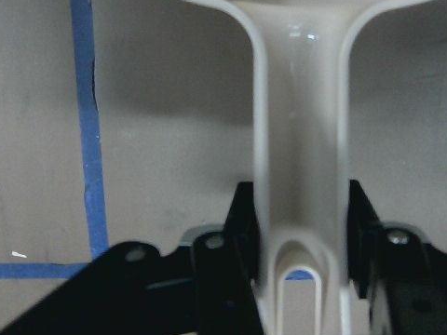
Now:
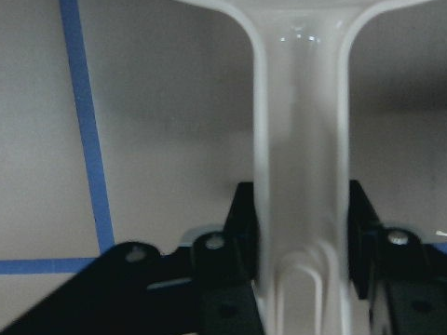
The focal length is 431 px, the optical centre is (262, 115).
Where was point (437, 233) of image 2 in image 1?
[12, 253]
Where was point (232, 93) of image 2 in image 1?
out of view
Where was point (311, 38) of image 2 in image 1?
moved
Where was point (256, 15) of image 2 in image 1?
moved
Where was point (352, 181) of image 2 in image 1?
on the gripper
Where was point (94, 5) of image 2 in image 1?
out of view
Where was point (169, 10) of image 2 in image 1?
out of view
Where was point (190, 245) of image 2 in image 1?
on the gripper
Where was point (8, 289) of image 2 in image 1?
out of view
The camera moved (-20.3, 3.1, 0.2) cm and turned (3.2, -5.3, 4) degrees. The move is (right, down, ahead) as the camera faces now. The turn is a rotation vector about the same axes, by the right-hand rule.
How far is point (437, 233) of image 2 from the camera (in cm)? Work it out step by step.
Match in image 1: (12, 253)
Lens distortion: small
Without the rotation = (12, 253) rotated by (-3.2, 5.3, -4) degrees = (69, 288)
Parallax in x = 69 − 437 = -368 px
Pixels from centre = 69 − 262 = -193 px
Depth = (focal length × move right − pixels from centre × move ahead) / parallax = (431 × (-20.3) − (-193) × 0.2) / (-368) = (-8749.3 − (-38.6)) / (-368) = -8710.7 / (-368) = 23.7 cm
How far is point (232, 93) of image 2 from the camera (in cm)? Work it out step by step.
Match in image 1: out of view, so can't triangulate
Depth ≈ 23.0 cm
